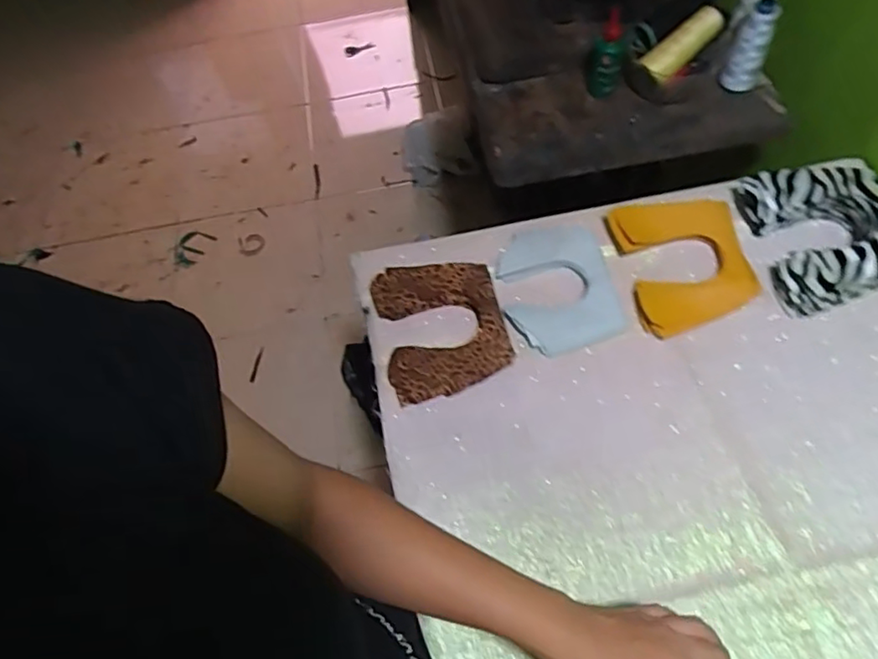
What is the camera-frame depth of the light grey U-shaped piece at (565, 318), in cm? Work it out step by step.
Opposite edges: (535, 228), (575, 349)
Real span parallel to the image plane ≈ 13.9 cm
Span in the image = √((575 − 535)² + (349 − 228)²) = 127 px
Focal length ≈ 620 px
Distance = focal length × real span / span in the image = 620 × 13.9 / 127 = 67.9 cm
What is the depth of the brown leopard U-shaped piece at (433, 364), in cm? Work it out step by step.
Opposite edges: (424, 265), (456, 394)
Real span parallel to the image plane ≈ 14.2 cm
Span in the image = √((456 − 424)² + (394 − 265)²) = 133 px
Distance = focal length × real span / span in the image = 620 × 14.2 / 133 = 66.2 cm
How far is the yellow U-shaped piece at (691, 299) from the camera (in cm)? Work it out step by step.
Opposite edges: (637, 204), (686, 331)
Real span parallel to the image plane ≈ 14.7 cm
Span in the image = √((686 − 637)² + (331 − 204)²) = 136 px
Distance = focal length × real span / span in the image = 620 × 14.7 / 136 = 67.0 cm
